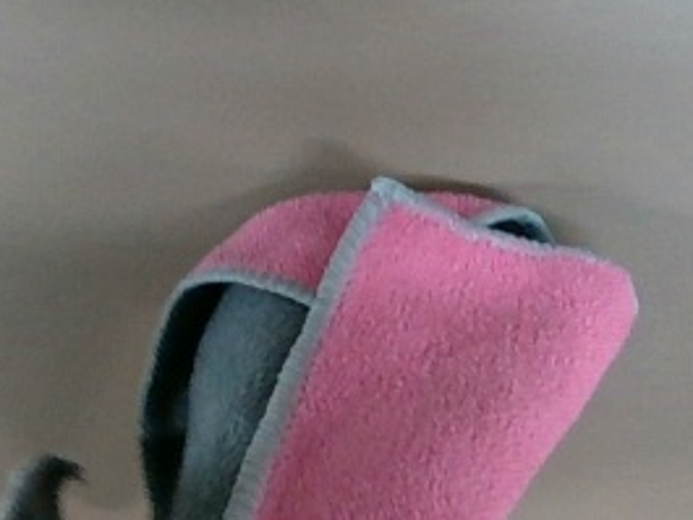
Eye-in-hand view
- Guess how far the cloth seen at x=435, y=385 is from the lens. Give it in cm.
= 20.6
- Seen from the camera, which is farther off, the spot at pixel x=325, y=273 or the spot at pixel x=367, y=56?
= spot at pixel x=367, y=56
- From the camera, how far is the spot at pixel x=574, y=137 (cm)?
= 30.4
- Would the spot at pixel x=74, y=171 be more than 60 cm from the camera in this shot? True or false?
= false
